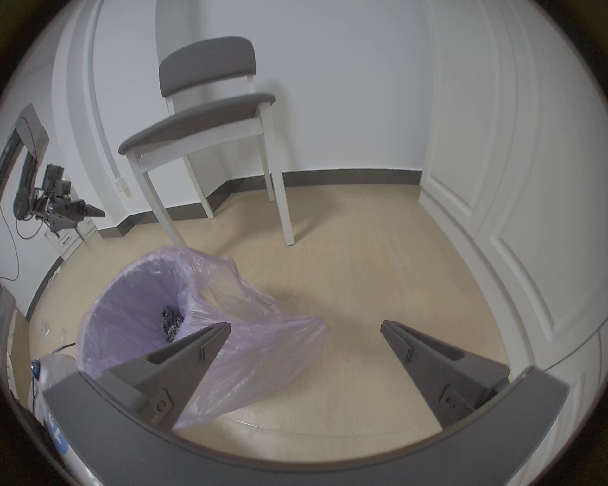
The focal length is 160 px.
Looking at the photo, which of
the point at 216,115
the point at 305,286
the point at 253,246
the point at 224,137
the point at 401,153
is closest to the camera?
the point at 216,115

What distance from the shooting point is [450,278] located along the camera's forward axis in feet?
1.209

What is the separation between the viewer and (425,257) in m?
0.441

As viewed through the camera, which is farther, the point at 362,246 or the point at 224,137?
the point at 362,246

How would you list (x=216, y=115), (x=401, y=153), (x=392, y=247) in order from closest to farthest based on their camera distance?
(x=216, y=115)
(x=392, y=247)
(x=401, y=153)

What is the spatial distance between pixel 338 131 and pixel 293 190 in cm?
39.8

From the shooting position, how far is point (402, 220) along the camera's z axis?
59.0cm

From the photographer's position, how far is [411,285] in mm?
380

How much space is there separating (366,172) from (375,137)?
0.647 ft

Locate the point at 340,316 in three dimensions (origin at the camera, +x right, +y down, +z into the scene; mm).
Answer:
(84, 167, 351)

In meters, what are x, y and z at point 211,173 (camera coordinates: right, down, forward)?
(-0.490, -0.373, 0.768)

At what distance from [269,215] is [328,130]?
1.708ft

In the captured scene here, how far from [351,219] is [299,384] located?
557 mm

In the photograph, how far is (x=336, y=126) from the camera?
69.4cm

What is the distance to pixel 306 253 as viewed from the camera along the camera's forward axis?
516mm

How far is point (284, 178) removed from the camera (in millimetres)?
905

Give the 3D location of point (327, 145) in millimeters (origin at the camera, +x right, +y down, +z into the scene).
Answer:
(125, -502, 764)

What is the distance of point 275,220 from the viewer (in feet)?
2.240

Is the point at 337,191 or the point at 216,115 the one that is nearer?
the point at 216,115

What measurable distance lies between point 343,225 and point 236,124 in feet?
1.548

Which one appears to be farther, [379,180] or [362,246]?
[379,180]

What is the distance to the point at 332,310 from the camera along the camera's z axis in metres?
0.365

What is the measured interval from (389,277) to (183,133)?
0.614 metres
